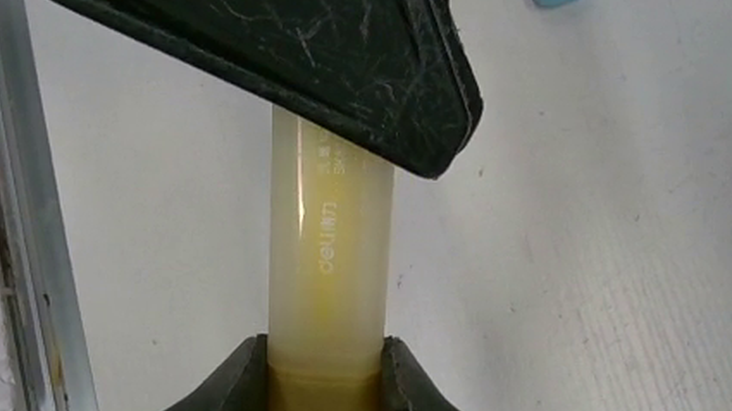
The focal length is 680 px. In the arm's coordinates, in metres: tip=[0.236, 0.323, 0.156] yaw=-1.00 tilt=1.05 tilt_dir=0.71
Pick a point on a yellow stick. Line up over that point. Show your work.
Yellow stick: pixel (326, 245)
Going straight down, the gripper lands at: (326, 355)
Gap right in the picture ≈ 0.007 m
Gap up in the picture ≈ 0.020 m
Picture right, in the arm's axes = (cos(yaw), sin(yaw)) = (cos(-1.00), sin(-1.00)) = (0.540, -0.841)
Picture up, in the arm's axes = (-sin(yaw), cos(yaw)) = (0.841, 0.540)
Move = gap right × picture right + gap up × picture up = 0.007 × (0.540, -0.841) + 0.020 × (0.841, 0.540) = (0.021, 0.005) m
Goal = tip + move = (0.236, 0.323) + (0.021, 0.005) = (0.257, 0.328) m
Distance to move = √(0.021² + 0.005²) = 0.022 m
Lined up to begin with (within 0.02 m)? 0.022 ≥ 0.02, so no
